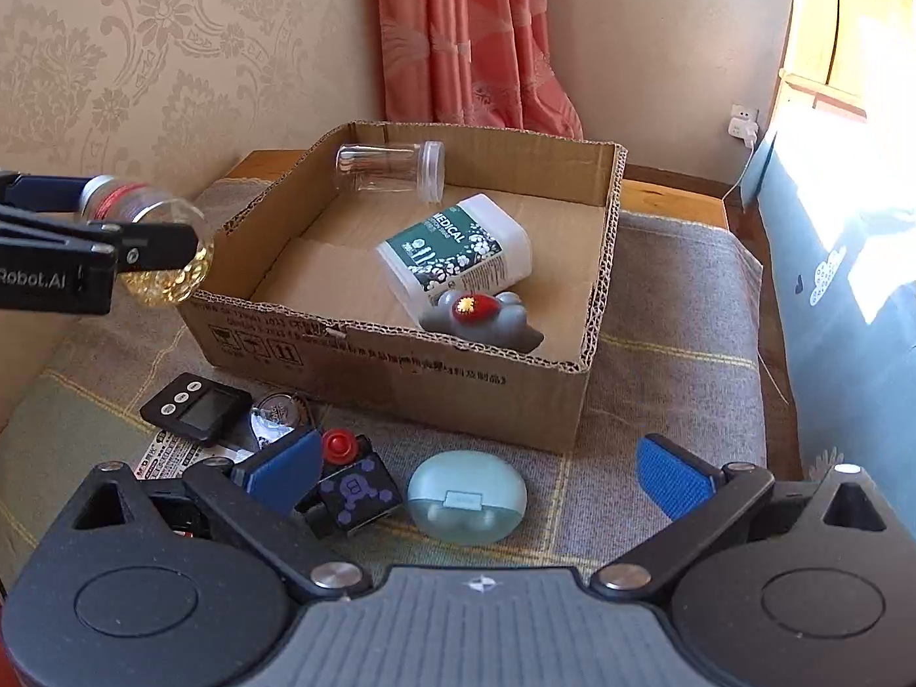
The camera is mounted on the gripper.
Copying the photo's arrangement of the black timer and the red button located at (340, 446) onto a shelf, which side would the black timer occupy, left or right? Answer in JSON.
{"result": "left"}
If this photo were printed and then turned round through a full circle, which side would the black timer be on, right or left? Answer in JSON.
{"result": "left"}
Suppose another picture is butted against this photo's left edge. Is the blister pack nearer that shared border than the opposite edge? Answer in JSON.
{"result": "yes"}
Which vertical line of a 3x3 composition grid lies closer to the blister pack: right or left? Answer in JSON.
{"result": "left"}
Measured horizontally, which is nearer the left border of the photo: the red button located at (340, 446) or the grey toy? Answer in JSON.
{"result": "the red button"}
